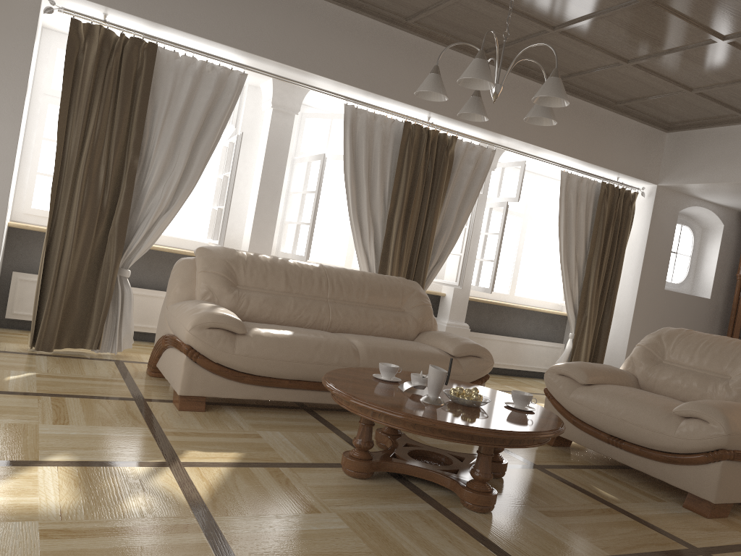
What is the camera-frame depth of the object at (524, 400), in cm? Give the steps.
Edges: (511, 396), (536, 402)
Real size parallel to the image plane ≈ 12.5 cm
Apparent size = sqrt((536 - 511)^2 + (402 - 396)^2) = 26 px
Focal length ≈ 640 px
Depth = focal length * real size / apparent size = 640 * 12.5 / 26 = 307.7 cm
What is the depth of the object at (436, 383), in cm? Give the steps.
Edges: (440, 367), (431, 404)
Real size parallel to the image plane ≈ 17.1 cm
Apparent size = sqrt((440 - 431)^2 + (404 - 367)^2) = 38 px
Depth = focal length * real size / apparent size = 640 * 17.1 / 38 = 288.0 cm
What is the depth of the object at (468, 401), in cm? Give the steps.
Edges: (443, 391), (489, 401)
Real size parallel to the image plane ≈ 22.0 cm
Apparent size = sqrt((489 - 443)^2 + (401 - 391)^2) = 47 px
Depth = focal length * real size / apparent size = 640 * 22.0 / 47 = 299.6 cm
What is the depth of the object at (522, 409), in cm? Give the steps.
Edges: (504, 404), (534, 410)
Real size parallel to the image plane ≈ 14.7 cm
Apparent size = sqrt((534 - 504)^2 + (410 - 404)^2) = 31 px
Depth = focal length * real size / apparent size = 640 * 14.7 / 31 = 303.5 cm
